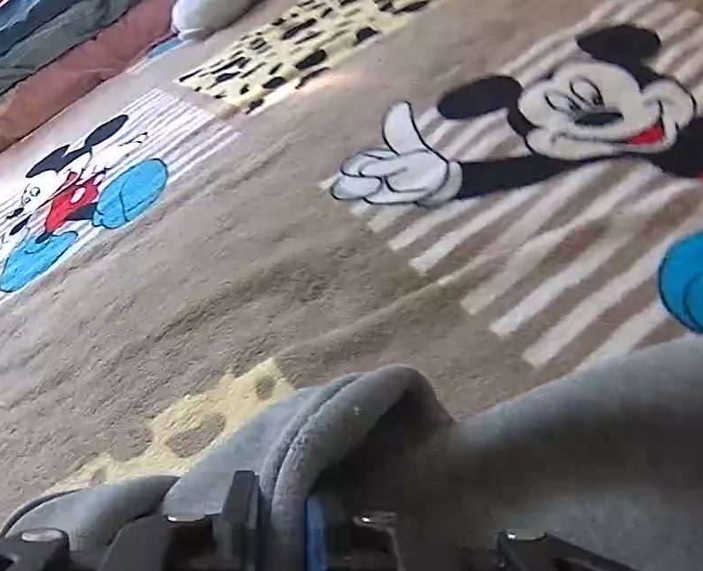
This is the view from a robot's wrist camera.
Which is farther away in this picture, the spot at pixel x=634, y=278 or the Mickey blanket at x=275, y=258?
The Mickey blanket at x=275, y=258 is more distant.
The spot at pixel x=160, y=461 is further than the grey fleece garment at x=633, y=446 by how much?
Estimated 14.7 centimeters.
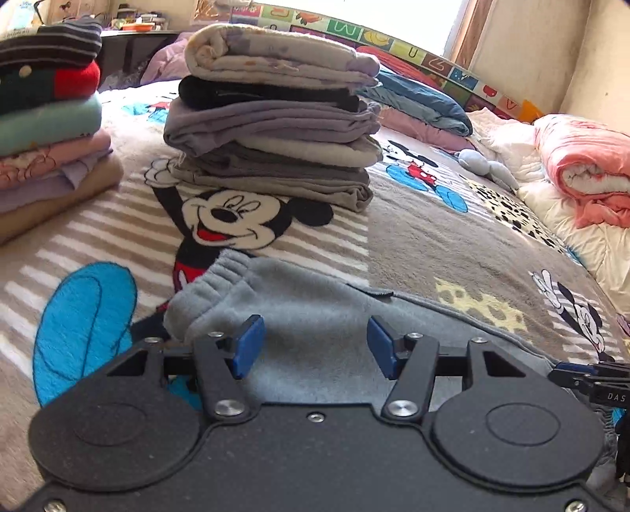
Which is farther away in this picture, the elastic cuff at x=208, y=287 or the spot at pixel x=130, y=459?
The elastic cuff at x=208, y=287 is more distant.
The spot at pixel x=458, y=221 is further than the cartoon-mouse blanket at x=414, y=236 by how much?
Estimated 9.4 centimeters.
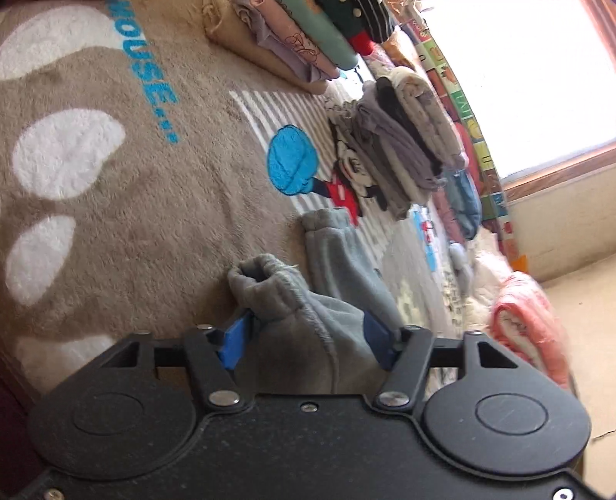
Which is farther away in this picture, the grey sweatpants at x=331, y=276 or the rolled pink quilt at x=531, y=327?
The rolled pink quilt is more distant.
The spot at pixel x=461, y=165 is further than the spot at pixel x=112, y=105 by how much?
Estimated 38.7 centimeters.
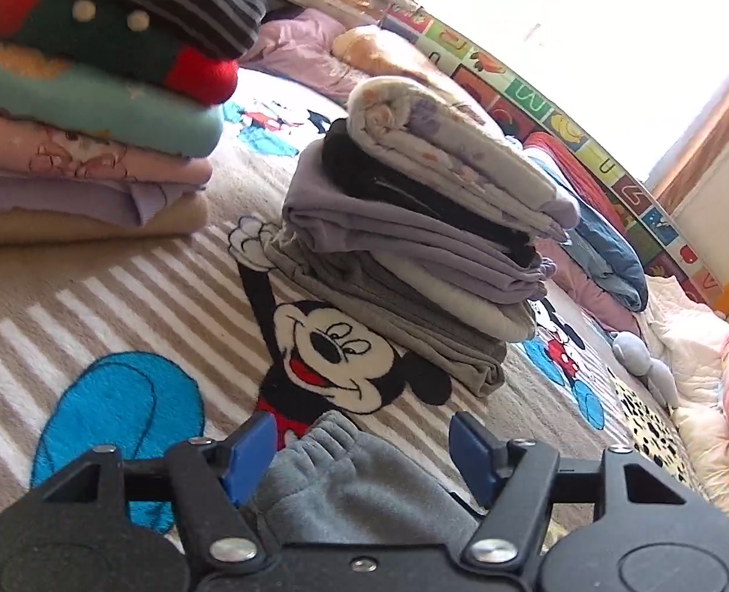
Which is farther away in this picture, the Mickey Mouse blanket at x=67, y=305 or the spot at pixel x=159, y=238?
The spot at pixel x=159, y=238 is more distant.
The spot at pixel x=308, y=167 is further than the grey sweat garment at x=357, y=488 by how much?
Estimated 13.2 centimeters.
